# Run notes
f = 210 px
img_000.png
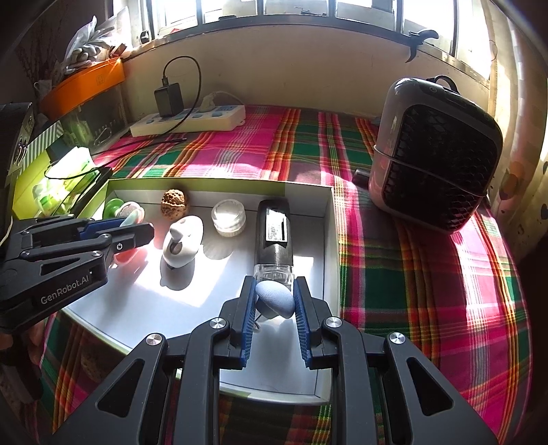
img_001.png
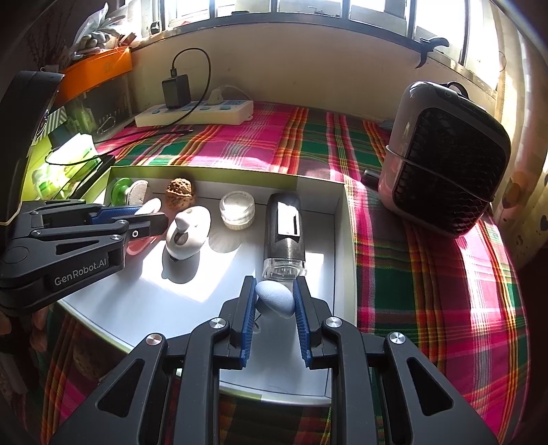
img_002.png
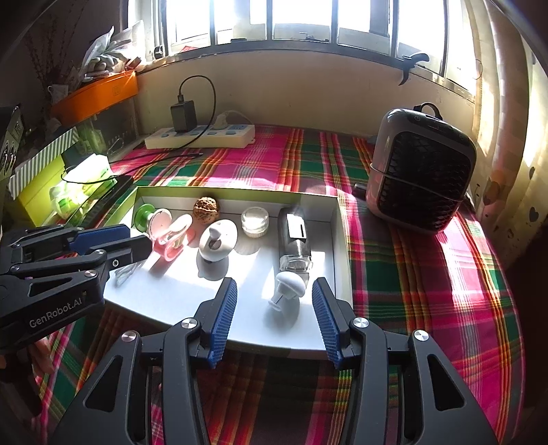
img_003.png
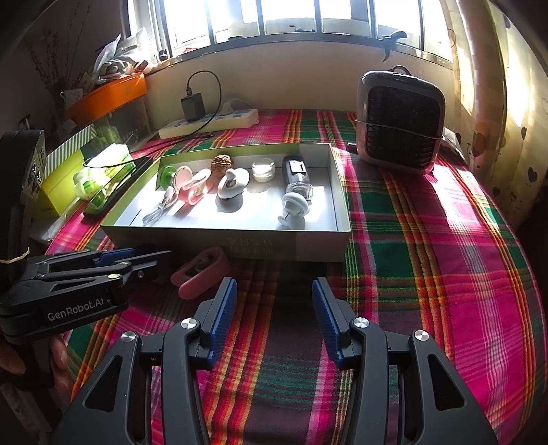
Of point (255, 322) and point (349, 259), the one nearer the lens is point (255, 322).
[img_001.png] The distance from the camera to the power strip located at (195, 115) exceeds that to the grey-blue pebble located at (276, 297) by 21 cm.
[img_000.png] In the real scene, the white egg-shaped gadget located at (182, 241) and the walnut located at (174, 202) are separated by 4 cm, point to point.
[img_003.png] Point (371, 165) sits 26 cm from the camera.
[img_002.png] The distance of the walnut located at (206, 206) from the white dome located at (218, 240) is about 5 cm.
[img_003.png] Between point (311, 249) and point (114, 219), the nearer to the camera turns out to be point (311, 249).
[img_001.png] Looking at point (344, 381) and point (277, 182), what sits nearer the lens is point (344, 381).
